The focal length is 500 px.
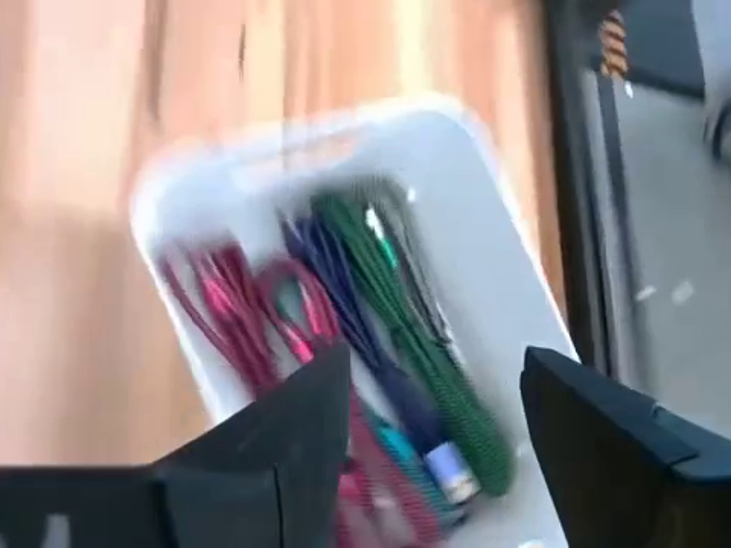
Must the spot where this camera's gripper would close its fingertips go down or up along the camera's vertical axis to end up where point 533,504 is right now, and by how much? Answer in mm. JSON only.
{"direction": "down", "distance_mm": 88}

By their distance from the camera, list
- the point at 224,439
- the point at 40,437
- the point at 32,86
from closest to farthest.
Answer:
the point at 224,439 < the point at 40,437 < the point at 32,86

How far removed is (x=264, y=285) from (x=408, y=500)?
12.2cm

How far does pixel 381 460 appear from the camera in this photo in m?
0.231

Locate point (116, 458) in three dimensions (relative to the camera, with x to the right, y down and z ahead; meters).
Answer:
(-0.103, 0.077, 0.210)

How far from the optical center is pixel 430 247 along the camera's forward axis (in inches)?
10.04

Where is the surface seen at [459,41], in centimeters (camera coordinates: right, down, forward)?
(6.2, -15.3, 32.2)

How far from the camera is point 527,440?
23.8 cm

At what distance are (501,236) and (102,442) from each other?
0.201 metres

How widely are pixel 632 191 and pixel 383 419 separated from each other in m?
1.695

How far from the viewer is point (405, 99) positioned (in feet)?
0.975

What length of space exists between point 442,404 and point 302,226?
0.110 meters

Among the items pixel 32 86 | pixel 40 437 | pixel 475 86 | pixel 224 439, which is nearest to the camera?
pixel 224 439

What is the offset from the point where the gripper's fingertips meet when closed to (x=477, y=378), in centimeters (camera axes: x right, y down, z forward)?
(4.0, 3.4, 14.3)

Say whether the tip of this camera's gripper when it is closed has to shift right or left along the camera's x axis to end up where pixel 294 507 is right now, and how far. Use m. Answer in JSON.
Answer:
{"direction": "left", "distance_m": 0.027}

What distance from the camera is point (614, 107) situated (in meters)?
1.673

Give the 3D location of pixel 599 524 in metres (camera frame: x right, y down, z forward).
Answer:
(0.035, 0.038, 0.072)

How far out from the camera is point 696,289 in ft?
5.393

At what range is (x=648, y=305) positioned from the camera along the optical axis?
1545 millimetres

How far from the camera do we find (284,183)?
0.257m

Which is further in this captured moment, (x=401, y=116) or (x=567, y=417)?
(x=401, y=116)

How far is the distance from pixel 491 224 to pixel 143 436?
18.6 cm

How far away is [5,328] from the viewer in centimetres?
20.7

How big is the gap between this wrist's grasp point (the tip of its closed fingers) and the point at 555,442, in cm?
3.0

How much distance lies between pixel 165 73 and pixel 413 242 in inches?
5.84

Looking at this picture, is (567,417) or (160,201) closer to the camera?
(567,417)

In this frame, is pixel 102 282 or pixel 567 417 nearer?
pixel 567 417
